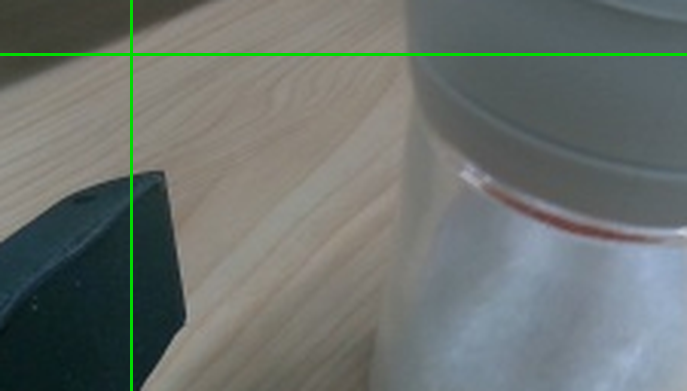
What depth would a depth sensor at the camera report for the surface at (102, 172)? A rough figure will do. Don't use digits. twenty-two centimetres
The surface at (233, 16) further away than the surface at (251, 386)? yes
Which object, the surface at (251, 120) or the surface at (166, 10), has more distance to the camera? the surface at (166, 10)
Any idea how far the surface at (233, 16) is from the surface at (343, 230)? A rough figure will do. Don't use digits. thirteen centimetres
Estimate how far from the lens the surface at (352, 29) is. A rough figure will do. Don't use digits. twenty-eight centimetres
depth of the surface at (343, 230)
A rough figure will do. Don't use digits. twenty centimetres
